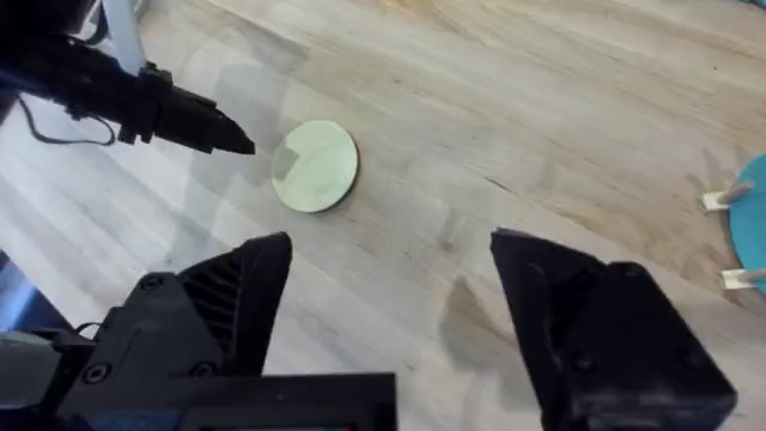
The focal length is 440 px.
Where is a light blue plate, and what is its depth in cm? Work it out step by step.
Location: (748, 208)
Edges: (747, 165), (747, 268)
Size in pixels = 268 - 165 = 103 px
Physical size ≈ 9.1 cm
Distance from the camera = focal length × physical size / size in pixels = 440 × 9.1 / 103 = 38.9 cm
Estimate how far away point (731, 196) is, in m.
0.367
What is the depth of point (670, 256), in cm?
39.7
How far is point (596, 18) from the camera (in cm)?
46.3
